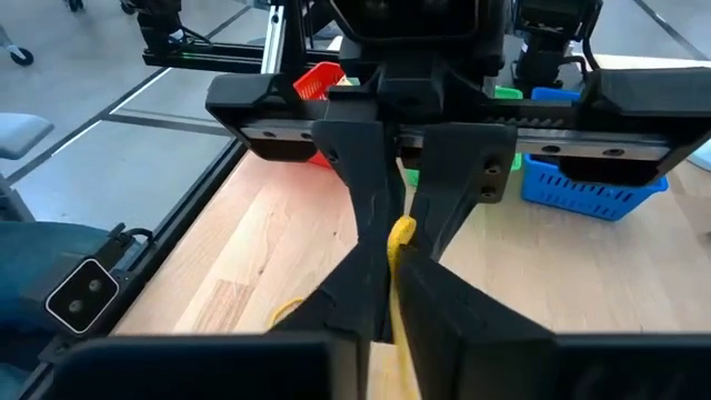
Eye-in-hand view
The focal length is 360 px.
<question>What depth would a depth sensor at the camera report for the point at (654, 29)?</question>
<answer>About 9.1 feet</answer>
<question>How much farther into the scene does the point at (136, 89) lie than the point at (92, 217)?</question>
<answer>About 2.7 feet</answer>
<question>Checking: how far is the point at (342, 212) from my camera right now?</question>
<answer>About 1.2 feet</answer>
